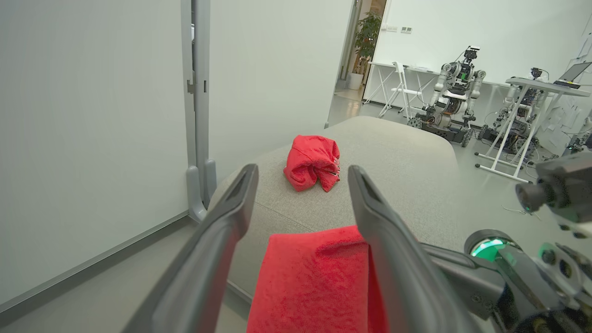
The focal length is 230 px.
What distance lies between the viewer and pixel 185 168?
0.70 meters

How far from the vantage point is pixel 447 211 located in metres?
0.47

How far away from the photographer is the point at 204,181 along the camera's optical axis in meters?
0.78

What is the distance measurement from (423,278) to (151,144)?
669 millimetres

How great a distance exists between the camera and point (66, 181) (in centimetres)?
44.7

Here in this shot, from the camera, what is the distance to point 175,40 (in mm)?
551

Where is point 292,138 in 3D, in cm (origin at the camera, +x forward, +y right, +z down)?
(121.1, -1.6, -10.7)

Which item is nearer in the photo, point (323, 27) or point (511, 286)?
point (511, 286)

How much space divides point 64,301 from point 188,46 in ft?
2.29

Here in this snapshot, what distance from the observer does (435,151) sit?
837mm

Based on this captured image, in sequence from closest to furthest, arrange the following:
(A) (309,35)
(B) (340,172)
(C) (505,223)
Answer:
1. (B) (340,172)
2. (A) (309,35)
3. (C) (505,223)

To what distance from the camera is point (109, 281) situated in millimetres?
563

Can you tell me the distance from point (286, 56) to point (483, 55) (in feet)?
11.39

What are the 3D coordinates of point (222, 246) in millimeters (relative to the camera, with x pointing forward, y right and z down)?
(69, -23, 27)

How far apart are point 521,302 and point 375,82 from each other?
426.8 cm

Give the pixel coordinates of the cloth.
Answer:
[315, 278]

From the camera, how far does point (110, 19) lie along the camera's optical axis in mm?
425

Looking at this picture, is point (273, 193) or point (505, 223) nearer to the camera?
point (273, 193)
